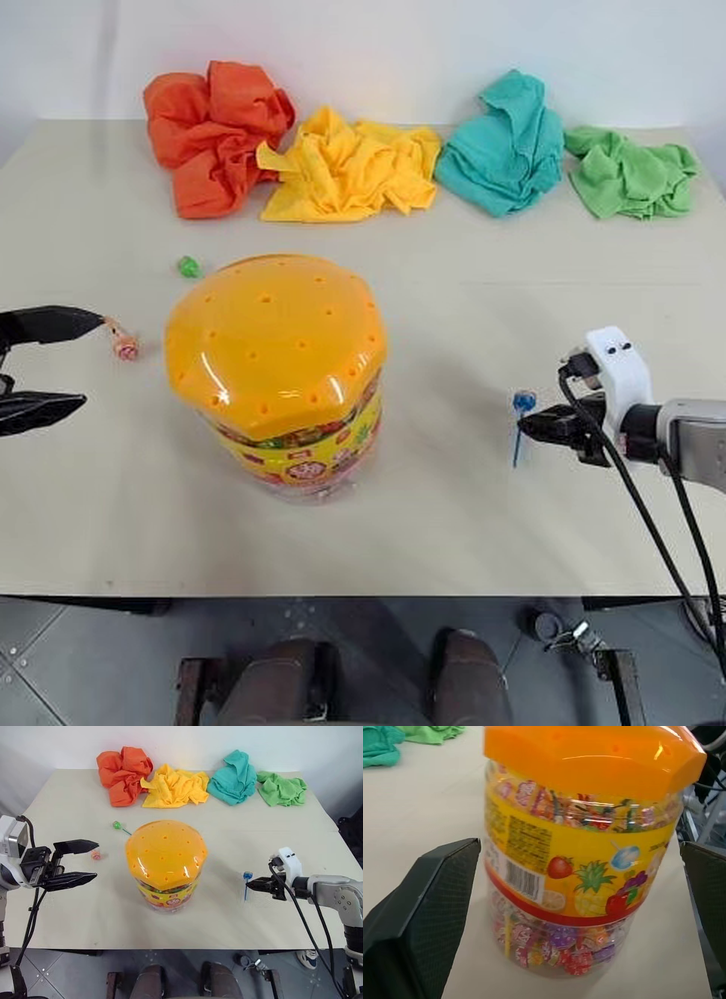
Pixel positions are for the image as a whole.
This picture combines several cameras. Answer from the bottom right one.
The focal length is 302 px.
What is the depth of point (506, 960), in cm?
25.5
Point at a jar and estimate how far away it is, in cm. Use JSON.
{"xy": [581, 844], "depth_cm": 15.9}
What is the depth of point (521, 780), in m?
0.160
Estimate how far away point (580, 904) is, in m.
0.180
